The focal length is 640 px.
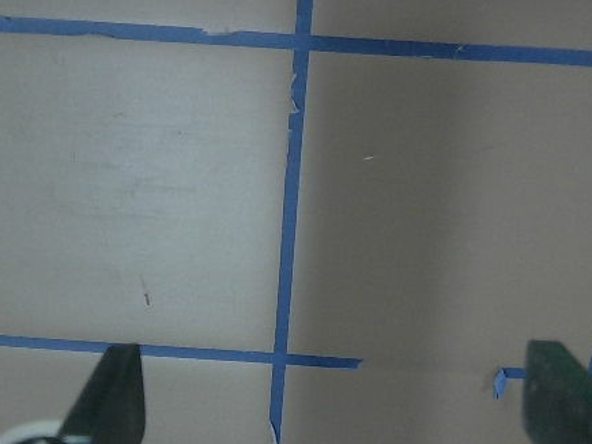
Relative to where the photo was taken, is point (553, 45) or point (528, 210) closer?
point (553, 45)

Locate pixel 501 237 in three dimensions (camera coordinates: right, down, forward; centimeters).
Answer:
(14.4, 1.1, 44.8)

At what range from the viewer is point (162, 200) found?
1.446ft

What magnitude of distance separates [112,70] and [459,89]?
0.225 meters

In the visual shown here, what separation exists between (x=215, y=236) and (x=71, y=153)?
0.371 ft

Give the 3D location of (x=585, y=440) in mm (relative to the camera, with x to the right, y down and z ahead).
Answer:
(52, 39, 116)

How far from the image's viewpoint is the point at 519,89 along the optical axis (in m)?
0.410

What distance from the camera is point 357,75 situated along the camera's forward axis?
0.408 m

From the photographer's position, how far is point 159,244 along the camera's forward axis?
1.485ft

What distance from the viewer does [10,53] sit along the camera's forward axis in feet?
1.331

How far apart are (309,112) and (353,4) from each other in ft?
0.238

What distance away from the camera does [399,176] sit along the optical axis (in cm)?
43.3

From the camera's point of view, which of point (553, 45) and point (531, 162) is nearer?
point (553, 45)

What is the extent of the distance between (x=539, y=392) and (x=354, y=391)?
37.3cm

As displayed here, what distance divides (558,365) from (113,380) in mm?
89

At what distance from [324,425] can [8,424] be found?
255mm

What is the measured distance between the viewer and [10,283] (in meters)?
0.466

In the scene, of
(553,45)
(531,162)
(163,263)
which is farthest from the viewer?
(163,263)

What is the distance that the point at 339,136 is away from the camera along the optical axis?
0.423 metres

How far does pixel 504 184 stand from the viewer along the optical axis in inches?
17.08

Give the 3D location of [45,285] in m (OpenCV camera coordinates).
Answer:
(-0.184, 0.046, 0.466)

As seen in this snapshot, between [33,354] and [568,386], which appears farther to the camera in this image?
[33,354]

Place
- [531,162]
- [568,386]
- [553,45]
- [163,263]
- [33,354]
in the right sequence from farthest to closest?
1. [33,354]
2. [163,263]
3. [531,162]
4. [553,45]
5. [568,386]
